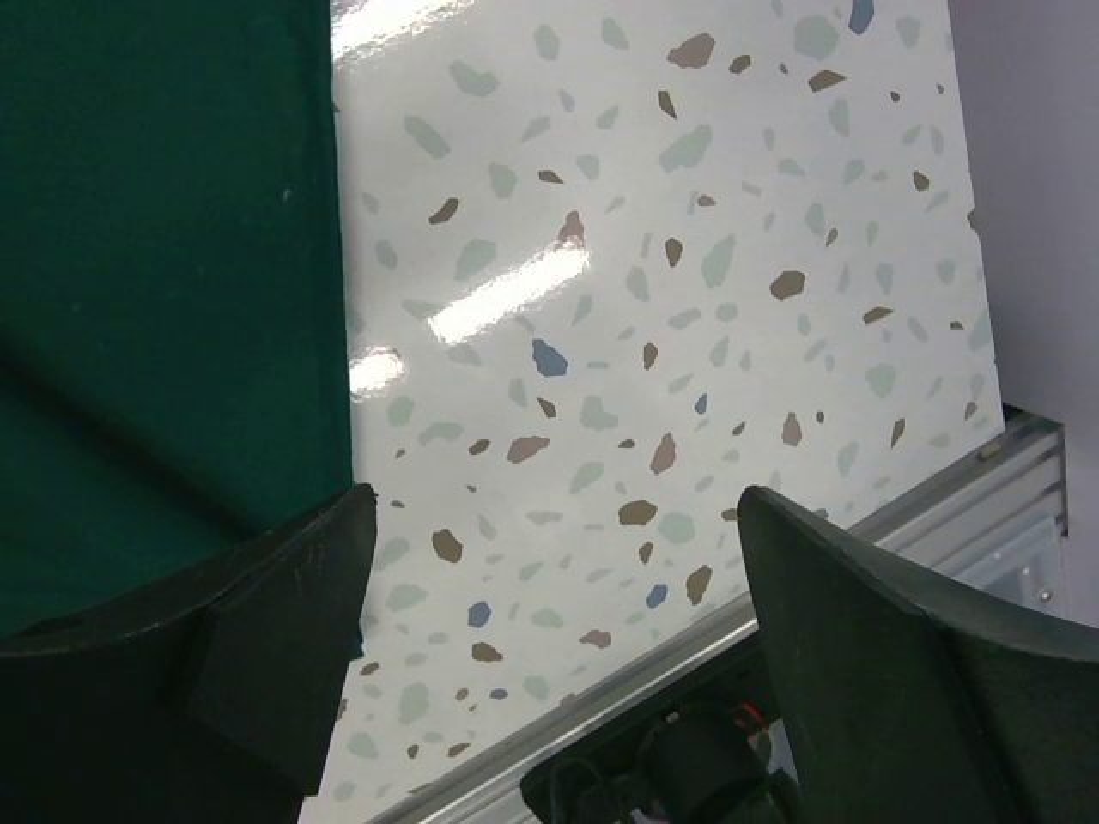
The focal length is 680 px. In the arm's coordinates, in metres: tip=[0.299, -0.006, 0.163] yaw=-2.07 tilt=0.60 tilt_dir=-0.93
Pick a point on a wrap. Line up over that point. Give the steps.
Wrap: pixel (155, 258)
Going straight down, the gripper lands at: (459, 349)
Gap right in the image ~ -0.109 m
Gap up in the image ~ 0.042 m
Image right, in the arm's axes = (cos(yaw), sin(yaw)) = (cos(-2.07), sin(-2.07)) = (-0.479, -0.878)
Image up, in the arm's axes = (-sin(yaw), cos(yaw)) = (0.878, -0.479)
Move = gap right * image right + gap up * image up = -0.109 * (-0.479, -0.878) + 0.042 * (0.878, -0.479) = (0.089, 0.076) m
New position = tip + move = (0.299, -0.006) + (0.089, 0.076) = (0.388, 0.070) m
Distance to move = sqrt(0.089**2 + 0.076**2) = 0.117 m
Lined up to begin with (within 0.02 m)? 0.117 >= 0.02, so no
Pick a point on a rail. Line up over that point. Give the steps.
Rail: pixel (962, 515)
Going straight down, the gripper lands at: (459, 349)
Gap right in the image ~ 0.314 m
Gap up in the image ~ -0.128 m
Image right, in the arm's axes = (cos(yaw), sin(yaw)) = (cos(-2.07), sin(-2.07)) = (-0.479, -0.878)
Image up, in the arm's axes = (-sin(yaw), cos(yaw)) = (0.878, -0.479)
Move = gap right * image right + gap up * image up = 0.314 * (-0.479, -0.878) + (-0.128) * (0.878, -0.479) = (-0.263, -0.214) m
New position = tip + move = (0.299, -0.006) + (-0.263, -0.214) = (0.036, -0.220) m
Distance to move = sqrt((-0.263)**2 + (-0.214)**2) = 0.339 m
Lined up to begin with (within 0.02 m)? 0.339 >= 0.02, so no
